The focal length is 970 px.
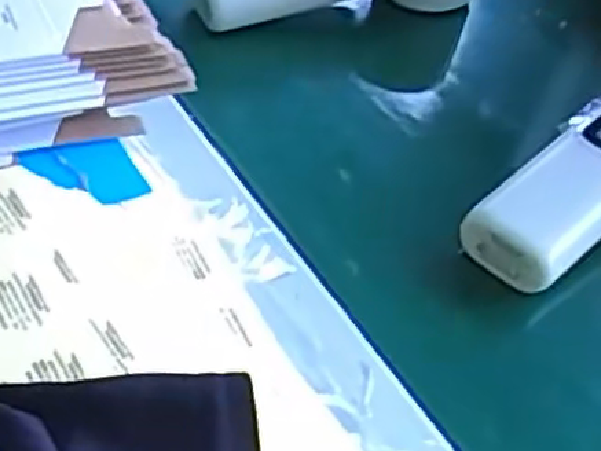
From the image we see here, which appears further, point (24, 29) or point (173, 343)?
point (24, 29)

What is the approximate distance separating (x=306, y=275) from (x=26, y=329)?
12.3cm

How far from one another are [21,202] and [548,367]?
217 mm

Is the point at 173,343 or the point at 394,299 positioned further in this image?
the point at 394,299

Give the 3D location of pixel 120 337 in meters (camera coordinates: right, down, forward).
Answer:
(-0.059, 0.037, 0.316)

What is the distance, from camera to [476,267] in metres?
0.423

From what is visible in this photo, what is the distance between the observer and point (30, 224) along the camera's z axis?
0.344 m

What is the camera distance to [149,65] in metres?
0.400

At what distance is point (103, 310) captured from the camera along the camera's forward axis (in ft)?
1.053

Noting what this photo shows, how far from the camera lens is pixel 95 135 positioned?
410mm

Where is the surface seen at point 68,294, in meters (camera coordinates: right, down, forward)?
(-0.079, 0.024, 0.322)

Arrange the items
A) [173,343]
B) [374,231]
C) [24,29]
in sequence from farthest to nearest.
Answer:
1. [374,231]
2. [24,29]
3. [173,343]

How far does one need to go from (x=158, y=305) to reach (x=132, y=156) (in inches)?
3.89

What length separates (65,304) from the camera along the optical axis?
1.047ft

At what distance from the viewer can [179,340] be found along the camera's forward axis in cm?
32.3

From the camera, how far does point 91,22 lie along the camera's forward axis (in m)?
0.406

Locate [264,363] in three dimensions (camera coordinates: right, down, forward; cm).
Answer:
(-1.3, 4.7, 33.3)

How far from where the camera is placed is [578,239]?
411 millimetres

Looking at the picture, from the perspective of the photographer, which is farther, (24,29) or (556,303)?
(556,303)

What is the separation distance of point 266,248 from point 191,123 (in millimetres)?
80

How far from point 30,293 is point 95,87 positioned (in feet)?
0.355

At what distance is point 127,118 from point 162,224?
0.217 ft

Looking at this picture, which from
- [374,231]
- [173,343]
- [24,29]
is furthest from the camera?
[374,231]
